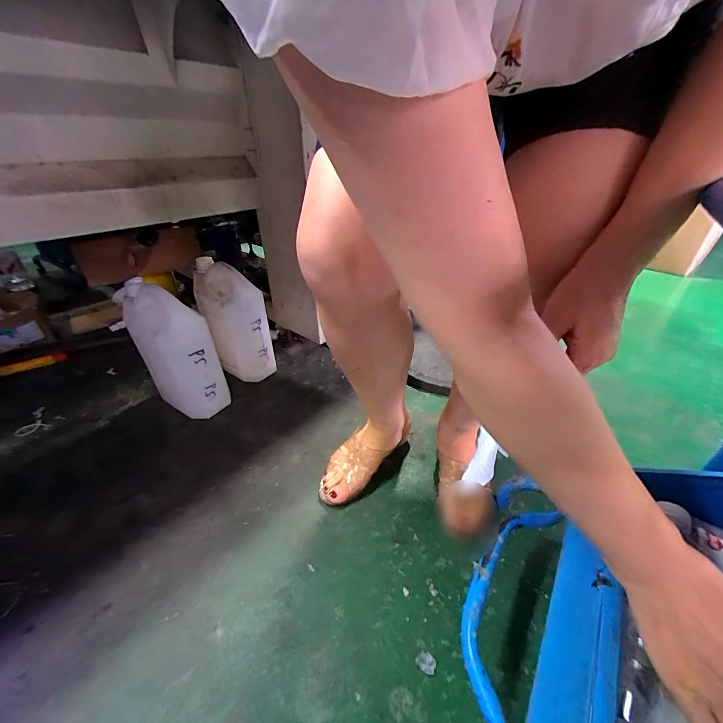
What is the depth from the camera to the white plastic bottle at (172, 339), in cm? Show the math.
Edge pixels: (140, 278), (211, 418)
True size across the line of sight ≈ 34.4 cm
Size in pixels = √((211 − 140)² + (418 − 278)²) = 157 px
Focal length ≈ 320 px
Depth = focal length × true size ÷ size in pixels = 320 × 34.4 ÷ 157 = 70.1 cm
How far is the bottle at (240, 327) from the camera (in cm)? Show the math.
Edge pixels: (219, 261), (250, 382)
True size across the line of sight ≈ 31.7 cm
Size in pixels = √((250 − 219)² + (382 − 261)²) = 125 px
Depth = focal length × true size ÷ size in pixels = 320 × 31.7 ÷ 125 = 81.2 cm
